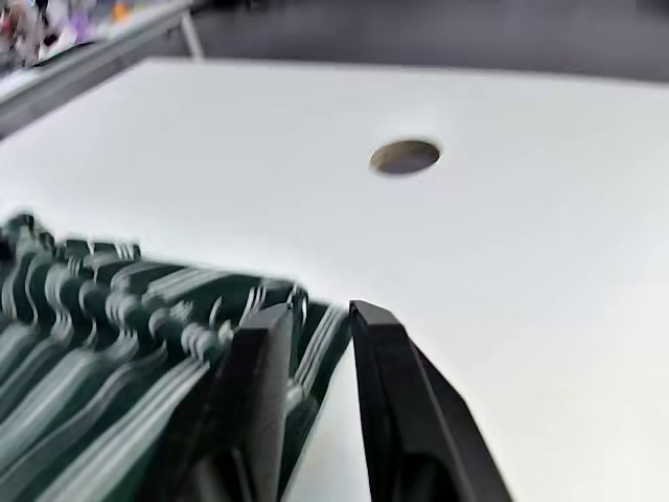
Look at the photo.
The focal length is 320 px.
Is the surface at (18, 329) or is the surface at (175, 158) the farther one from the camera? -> surface at (175, 158)
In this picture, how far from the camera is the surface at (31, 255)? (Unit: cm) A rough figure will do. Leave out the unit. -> 24
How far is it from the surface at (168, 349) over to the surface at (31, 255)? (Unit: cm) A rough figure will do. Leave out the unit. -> 16
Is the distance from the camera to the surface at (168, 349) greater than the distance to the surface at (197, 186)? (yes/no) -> No
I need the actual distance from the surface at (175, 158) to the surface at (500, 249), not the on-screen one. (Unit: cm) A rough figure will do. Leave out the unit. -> 35
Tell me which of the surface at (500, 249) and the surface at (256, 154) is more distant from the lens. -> surface at (256, 154)
